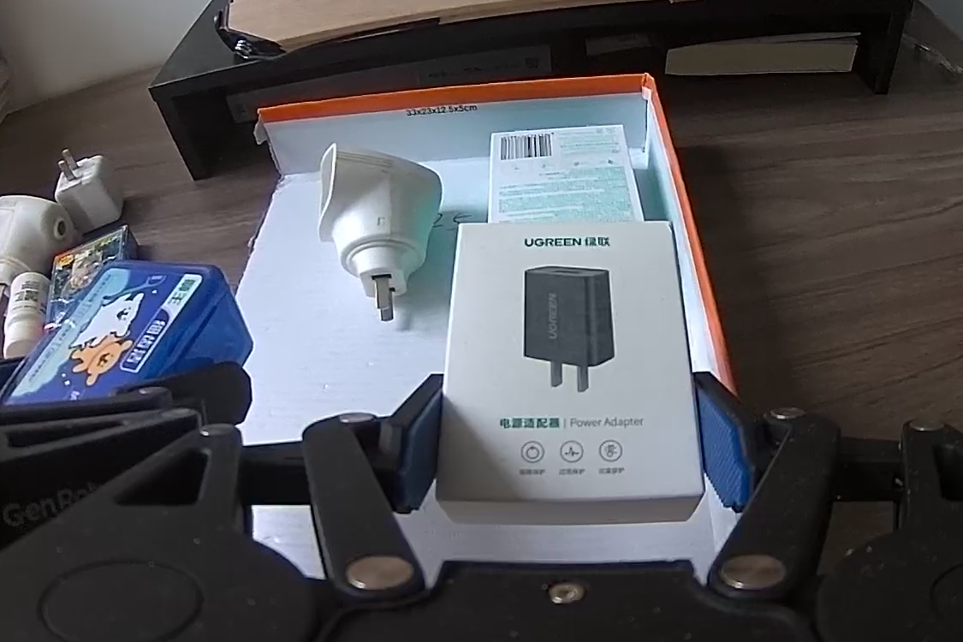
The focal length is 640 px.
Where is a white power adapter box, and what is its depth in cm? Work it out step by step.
Pixel: (569, 363)
Endpoints: (445, 374), (689, 372)
Size in the image = √((689 - 445)² + (374 - 372)²) = 244 px
Actual size ≈ 5.0 cm
Distance from the camera = focal length × actual size / size in the image = 640 × 5.0 / 244 = 13.1 cm
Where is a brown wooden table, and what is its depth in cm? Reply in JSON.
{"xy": [948, 251], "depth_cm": 29.8}
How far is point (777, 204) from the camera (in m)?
0.330
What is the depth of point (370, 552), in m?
0.060
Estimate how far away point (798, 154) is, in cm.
36.0
